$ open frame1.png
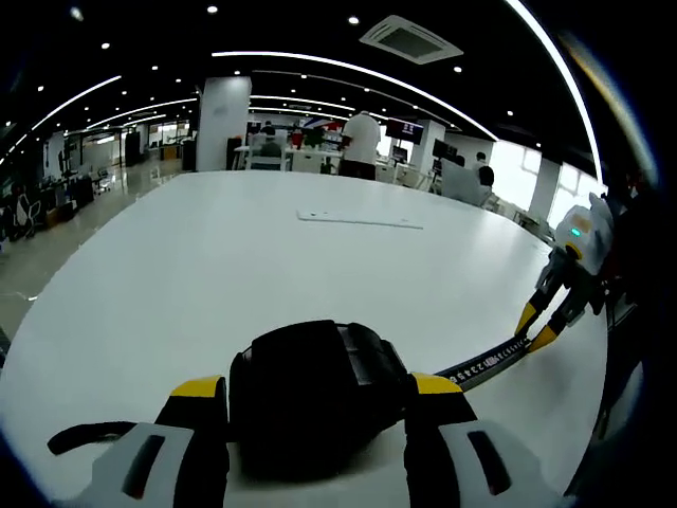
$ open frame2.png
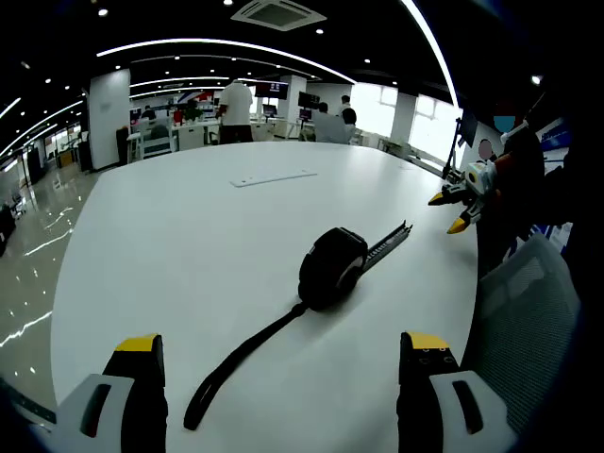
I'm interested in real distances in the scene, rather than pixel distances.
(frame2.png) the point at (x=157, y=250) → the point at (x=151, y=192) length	287 mm
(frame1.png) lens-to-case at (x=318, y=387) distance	71 mm
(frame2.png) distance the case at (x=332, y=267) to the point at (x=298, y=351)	94 mm
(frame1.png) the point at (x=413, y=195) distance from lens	641 mm
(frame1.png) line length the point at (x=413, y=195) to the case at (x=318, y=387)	687 mm
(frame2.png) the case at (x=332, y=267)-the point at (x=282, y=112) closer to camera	the case at (x=332, y=267)
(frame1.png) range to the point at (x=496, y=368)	150 mm
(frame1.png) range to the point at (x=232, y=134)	3891 mm
